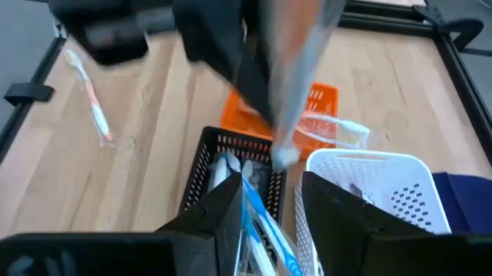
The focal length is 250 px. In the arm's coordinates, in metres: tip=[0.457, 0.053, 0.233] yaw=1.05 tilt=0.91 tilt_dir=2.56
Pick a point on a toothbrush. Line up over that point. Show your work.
Toothbrush: pixel (74, 60)
Where the gripper would land: (245, 244)
Offset right in the image ≈ -0.277 m
Offset up in the image ≈ 0.274 m
Image right, in the arm's axes = (cos(yaw), sin(yaw)) = (cos(1.05), sin(1.05)) = (0.498, 0.867)
Image up, in the arm's axes = (-sin(yaw), cos(yaw)) = (-0.867, 0.498)
Move = offset right × image right + offset up × image up = -0.277 × (0.498, 0.867) + 0.274 × (-0.867, 0.498) = (-0.376, -0.104) m
Target = tip + move = (0.457, 0.053) + (-0.376, -0.104) = (0.081, -0.051) m
Distance to move = √((-0.376)² + (-0.104)²) = 0.390 m
Lined up before moving (within 0.02 m)? 0.390 ≥ 0.02, so no
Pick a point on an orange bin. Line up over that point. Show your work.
Orange bin: pixel (243, 122)
Where the gripper would land: (245, 244)
Offset right in the image ≈ -0.002 m
Offset up in the image ≈ 0.178 m
Image right, in the arm's axes = (cos(yaw), sin(yaw)) = (cos(1.05), sin(1.05)) = (0.498, 0.867)
Image up, in the arm's axes = (-sin(yaw), cos(yaw)) = (-0.867, 0.498)
Move = offset right × image right + offset up × image up = -0.002 × (0.498, 0.867) + 0.178 × (-0.867, 0.498) = (-0.155, 0.087) m
Target = tip + move = (0.457, 0.053) + (-0.155, 0.087) = (0.302, 0.140) m
Distance to move = √((-0.155)² + 0.087²) = 0.178 m
Lined up before moving (within 0.02 m)? 0.178 ≥ 0.02, so no
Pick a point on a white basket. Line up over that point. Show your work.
White basket: pixel (392, 176)
Where the gripper would land: (245, 244)
Offset right in the image ≈ 0.193 m
Offset up in the image ≈ 0.085 m
Image right, in the arm's axes = (cos(yaw), sin(yaw)) = (cos(1.05), sin(1.05)) = (0.498, 0.867)
Image up, in the arm's axes = (-sin(yaw), cos(yaw)) = (-0.867, 0.498)
Move = offset right × image right + offset up × image up = 0.193 × (0.498, 0.867) + 0.085 × (-0.867, 0.498) = (0.022, 0.210) m
Target = tip + move = (0.457, 0.053) + (0.022, 0.210) = (0.479, 0.263) m
Distance to move = √(0.022² + 0.210²) = 0.211 m
Lined up before moving (within 0.02 m)? 0.211 ≥ 0.02, so no
